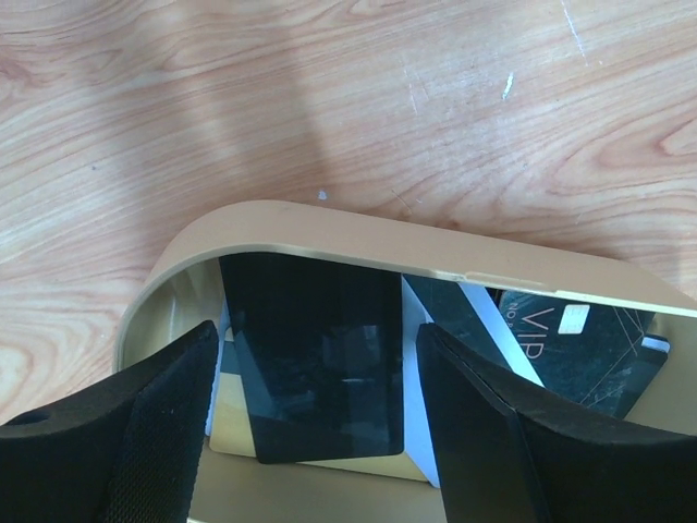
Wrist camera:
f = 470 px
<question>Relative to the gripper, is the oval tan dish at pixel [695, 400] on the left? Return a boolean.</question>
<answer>false</answer>
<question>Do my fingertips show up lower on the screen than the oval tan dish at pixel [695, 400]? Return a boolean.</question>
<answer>false</answer>
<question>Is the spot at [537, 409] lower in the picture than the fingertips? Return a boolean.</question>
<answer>true</answer>
